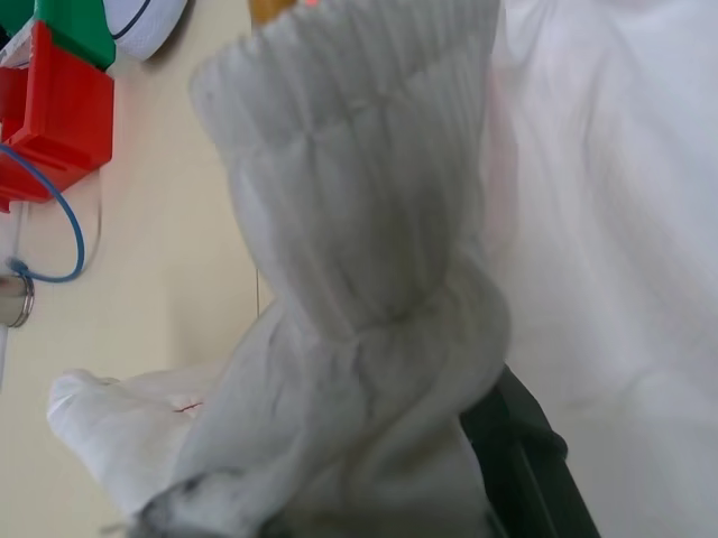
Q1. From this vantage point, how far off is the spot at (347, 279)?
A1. approximately 6.6 cm

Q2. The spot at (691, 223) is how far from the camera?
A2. approximately 16.2 cm

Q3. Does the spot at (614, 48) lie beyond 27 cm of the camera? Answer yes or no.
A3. no

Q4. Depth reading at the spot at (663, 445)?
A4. approximately 15.6 cm

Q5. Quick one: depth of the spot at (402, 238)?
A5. approximately 6.7 cm

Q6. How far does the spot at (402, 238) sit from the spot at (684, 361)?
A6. approximately 15.0 cm

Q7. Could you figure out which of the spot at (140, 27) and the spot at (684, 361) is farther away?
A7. the spot at (140, 27)

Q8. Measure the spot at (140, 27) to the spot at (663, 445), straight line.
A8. approximately 45.6 cm

